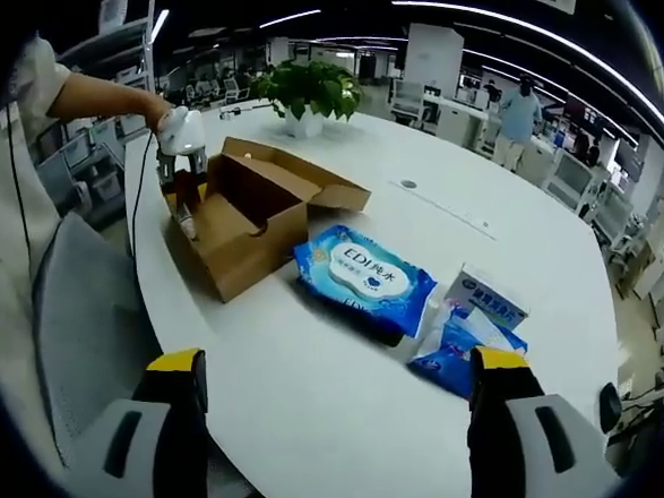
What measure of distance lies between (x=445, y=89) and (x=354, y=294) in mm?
5626

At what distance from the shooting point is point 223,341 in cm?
25.6

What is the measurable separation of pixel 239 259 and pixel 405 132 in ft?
3.05

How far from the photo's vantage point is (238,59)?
14.150ft

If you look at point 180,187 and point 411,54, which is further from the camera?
point 411,54

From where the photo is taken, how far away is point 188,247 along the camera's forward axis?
36.9 cm

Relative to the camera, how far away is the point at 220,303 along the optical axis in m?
0.29

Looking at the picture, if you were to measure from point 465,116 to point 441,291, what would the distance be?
301.1cm

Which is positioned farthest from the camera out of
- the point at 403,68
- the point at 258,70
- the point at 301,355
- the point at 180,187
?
the point at 258,70

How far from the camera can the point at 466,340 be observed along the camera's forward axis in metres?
0.21

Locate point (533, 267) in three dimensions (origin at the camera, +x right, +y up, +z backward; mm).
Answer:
(417, -39, -364)

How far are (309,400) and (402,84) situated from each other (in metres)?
3.62

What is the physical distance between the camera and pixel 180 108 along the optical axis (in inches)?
9.67

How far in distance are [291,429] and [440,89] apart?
18.927 ft

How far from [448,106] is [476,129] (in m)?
0.56

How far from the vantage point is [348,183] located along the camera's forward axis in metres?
0.45

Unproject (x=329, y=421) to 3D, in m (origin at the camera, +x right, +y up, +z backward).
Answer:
(-0.003, -0.177, -0.198)

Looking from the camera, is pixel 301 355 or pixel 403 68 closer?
pixel 301 355

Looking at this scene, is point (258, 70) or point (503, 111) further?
point (258, 70)

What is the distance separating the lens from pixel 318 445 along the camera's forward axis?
0.18 m

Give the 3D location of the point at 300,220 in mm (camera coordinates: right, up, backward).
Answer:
(-43, 40, -324)

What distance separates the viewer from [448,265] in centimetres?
36.3

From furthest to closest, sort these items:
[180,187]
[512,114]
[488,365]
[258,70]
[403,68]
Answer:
[258,70] → [403,68] → [512,114] → [180,187] → [488,365]
